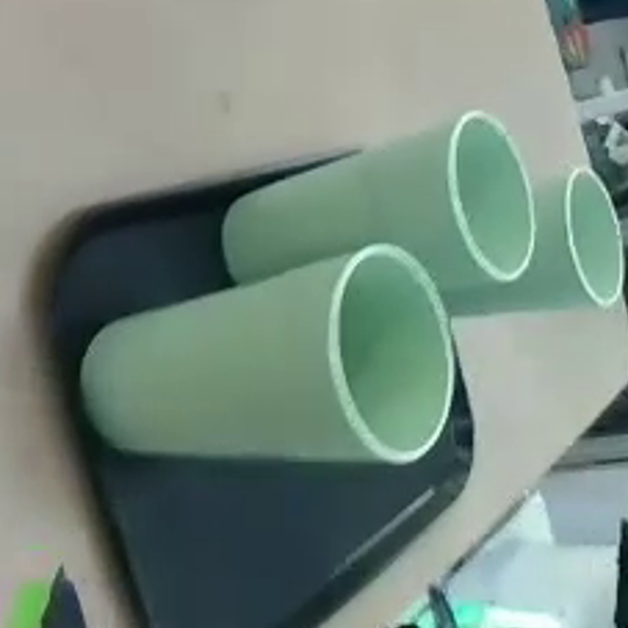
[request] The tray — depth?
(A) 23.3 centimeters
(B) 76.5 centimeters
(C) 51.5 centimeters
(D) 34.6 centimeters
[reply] C
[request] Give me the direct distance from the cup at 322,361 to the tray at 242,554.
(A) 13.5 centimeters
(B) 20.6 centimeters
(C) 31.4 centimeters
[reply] B
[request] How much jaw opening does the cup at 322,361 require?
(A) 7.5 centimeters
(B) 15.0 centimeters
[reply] A
